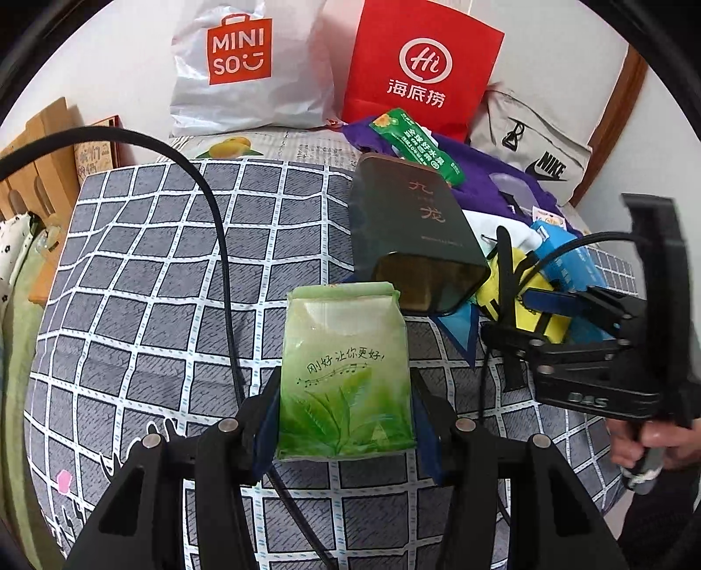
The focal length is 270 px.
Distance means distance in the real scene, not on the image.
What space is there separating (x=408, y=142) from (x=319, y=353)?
0.878 feet

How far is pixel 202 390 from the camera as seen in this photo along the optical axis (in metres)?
0.13

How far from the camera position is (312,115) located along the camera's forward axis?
1.062 ft

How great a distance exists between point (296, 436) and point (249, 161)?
255 mm

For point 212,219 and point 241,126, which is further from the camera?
point 241,126

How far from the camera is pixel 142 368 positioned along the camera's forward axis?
129 mm

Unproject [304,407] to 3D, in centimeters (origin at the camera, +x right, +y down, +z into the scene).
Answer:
(-1.5, 3.9, 9.5)

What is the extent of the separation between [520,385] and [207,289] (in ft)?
0.81

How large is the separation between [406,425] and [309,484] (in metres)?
0.07

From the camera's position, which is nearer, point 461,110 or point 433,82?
point 433,82

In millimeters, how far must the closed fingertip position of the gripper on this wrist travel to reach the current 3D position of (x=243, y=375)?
61

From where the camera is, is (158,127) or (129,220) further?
(158,127)

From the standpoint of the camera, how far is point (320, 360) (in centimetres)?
10.3

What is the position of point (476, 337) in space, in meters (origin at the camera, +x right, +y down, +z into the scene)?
(0.103, 0.026, 0.195)

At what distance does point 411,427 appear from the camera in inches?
3.64

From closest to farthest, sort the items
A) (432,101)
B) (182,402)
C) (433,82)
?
(182,402) → (433,82) → (432,101)

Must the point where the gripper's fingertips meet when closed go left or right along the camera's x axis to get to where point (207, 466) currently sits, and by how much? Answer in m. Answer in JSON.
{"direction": "left", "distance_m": 0.036}

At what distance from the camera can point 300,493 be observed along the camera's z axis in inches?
4.58

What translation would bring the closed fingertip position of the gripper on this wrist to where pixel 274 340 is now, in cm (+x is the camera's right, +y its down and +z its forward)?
(-4.2, -1.3, 2.7)

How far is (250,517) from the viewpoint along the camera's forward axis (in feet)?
0.34

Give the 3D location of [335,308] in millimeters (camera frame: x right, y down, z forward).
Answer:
(-4, 1, 111)

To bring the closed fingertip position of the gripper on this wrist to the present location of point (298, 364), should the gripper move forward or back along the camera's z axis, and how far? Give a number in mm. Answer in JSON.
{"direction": "back", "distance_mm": 29}

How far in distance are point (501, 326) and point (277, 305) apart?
0.15 metres

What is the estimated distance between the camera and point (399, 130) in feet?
0.84

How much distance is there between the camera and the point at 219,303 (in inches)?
6.62

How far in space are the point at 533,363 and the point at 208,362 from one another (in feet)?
0.62

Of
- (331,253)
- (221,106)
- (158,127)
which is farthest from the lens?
(158,127)
